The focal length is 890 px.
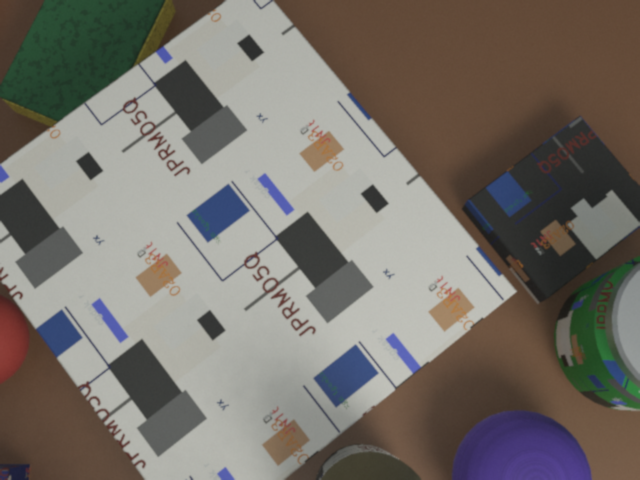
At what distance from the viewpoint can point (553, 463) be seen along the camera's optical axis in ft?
1.48

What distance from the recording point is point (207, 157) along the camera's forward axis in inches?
18.68

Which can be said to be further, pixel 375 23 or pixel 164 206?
pixel 375 23

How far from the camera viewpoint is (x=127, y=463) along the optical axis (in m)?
0.52

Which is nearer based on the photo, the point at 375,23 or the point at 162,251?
the point at 162,251

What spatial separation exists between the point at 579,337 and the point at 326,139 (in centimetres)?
17.2

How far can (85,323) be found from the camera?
1.501ft

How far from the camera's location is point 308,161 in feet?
1.55

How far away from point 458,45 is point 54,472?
1.187 ft

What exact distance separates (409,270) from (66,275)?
17.9 centimetres

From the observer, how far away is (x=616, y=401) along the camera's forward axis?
1.583ft

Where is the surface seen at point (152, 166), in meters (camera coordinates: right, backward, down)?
(-0.089, -0.474, -0.039)

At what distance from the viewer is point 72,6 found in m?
0.54

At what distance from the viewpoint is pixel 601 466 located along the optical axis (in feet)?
1.71

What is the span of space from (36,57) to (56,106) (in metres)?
0.03

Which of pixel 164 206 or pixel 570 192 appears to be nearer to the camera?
pixel 164 206

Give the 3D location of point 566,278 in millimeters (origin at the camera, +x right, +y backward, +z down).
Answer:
(143, -517, 22)
